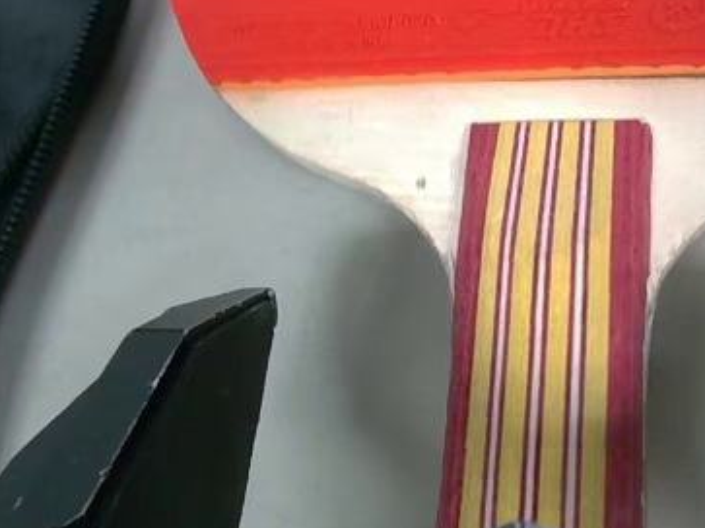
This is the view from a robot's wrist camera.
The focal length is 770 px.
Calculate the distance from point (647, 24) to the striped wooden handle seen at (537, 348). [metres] approx. 0.048 m
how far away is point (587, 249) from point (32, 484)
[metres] approx. 0.068 m
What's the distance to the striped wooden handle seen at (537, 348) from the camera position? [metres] approx. 0.093 m
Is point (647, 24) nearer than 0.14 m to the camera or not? yes
